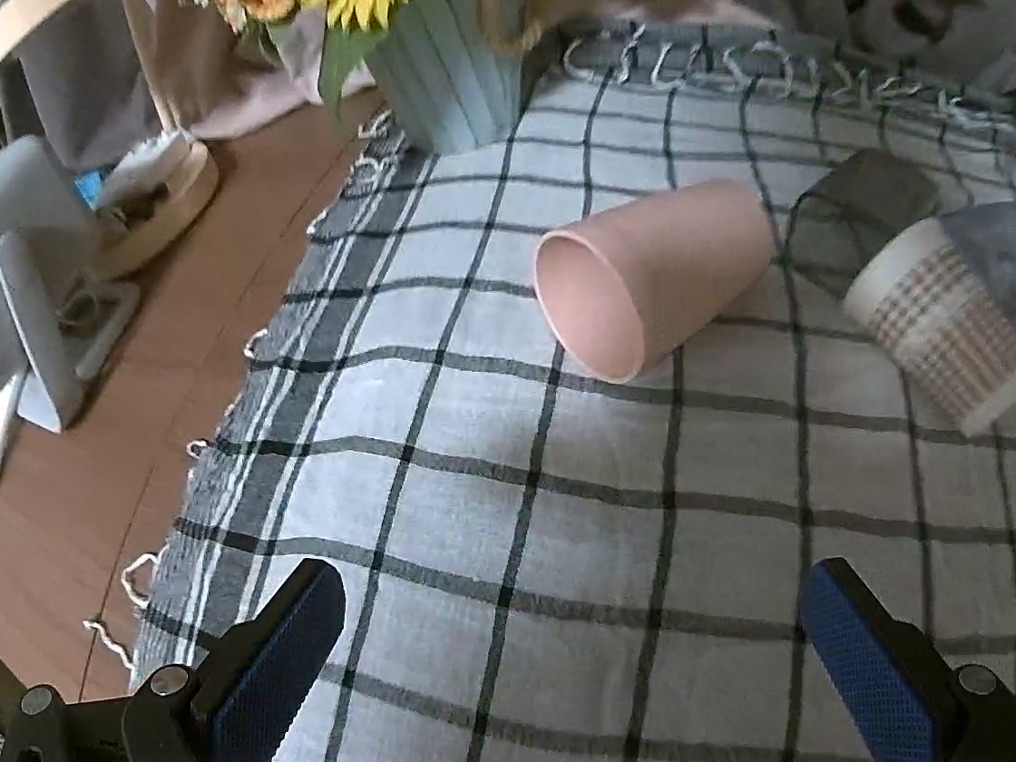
Is pulling the pink cup at (626, 281) to the left in the photo a way to move it away from the patterned paper cup at (919, 297)?
=> yes
If the pink cup at (626, 281) were shoved sideways into the patterned paper cup at (919, 297), which side of the pink cup at (626, 281) would take the hit, right or left, as the camera sees it?
=> right
